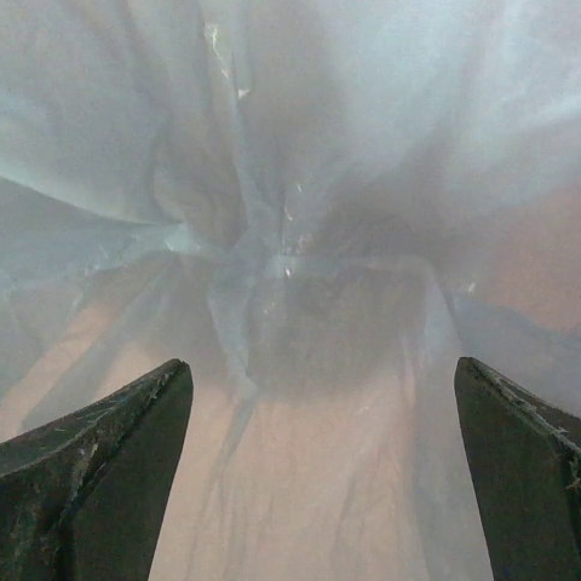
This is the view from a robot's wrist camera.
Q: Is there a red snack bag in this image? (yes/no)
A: no
Q: Give a pixel on a crinkled bag, and its distance along the optical axis in m.
A: x=306, y=182, 0.22 metres
